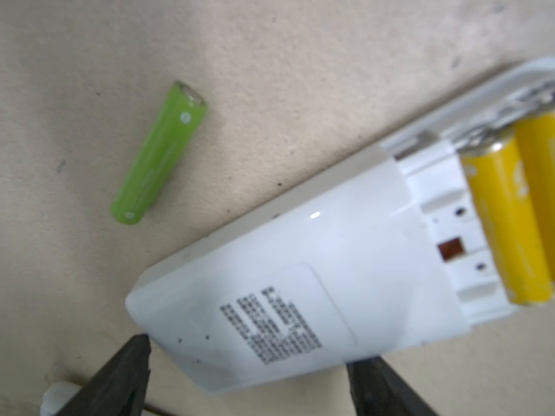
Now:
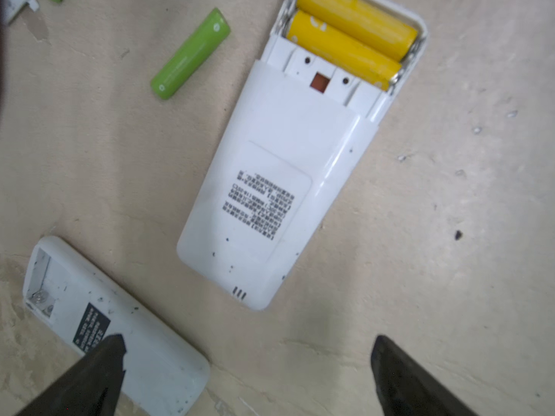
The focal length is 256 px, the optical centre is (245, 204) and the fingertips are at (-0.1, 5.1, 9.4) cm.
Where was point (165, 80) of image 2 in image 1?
[131, 205]
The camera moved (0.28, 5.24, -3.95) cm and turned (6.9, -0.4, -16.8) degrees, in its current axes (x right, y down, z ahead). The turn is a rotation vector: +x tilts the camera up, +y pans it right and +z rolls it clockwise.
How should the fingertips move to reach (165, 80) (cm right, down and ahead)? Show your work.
Same point in image 1: (131, 205)
Lens distortion: small
Without the rotation = (131, 205) rotated by (-6.9, 0.4, 16.8) degrees = (133, 203)
Shift in y = 203 − 80 = 123 px
Pixels from centre = 203 − 204 = -1 px
Depth = (focal length × move down − pixels from centre × move ahead) / shift = (256 × 5.24 − (-1) × (-3.95)) / 123 = (1341.44 − 3.95) / 123 = 1337.49 / 123 = 10.9 cm
Right of the camera ≈ -3.4 cm
Down from the camera ≈ -4.9 cm
Offset = (right, down, depth) − fingertips = (-3.4, -4.9, 10.9) − (-0.1, 5.1, 9.4) = (-3.3, -10.0, 1.5) cm
Between the fingers? no
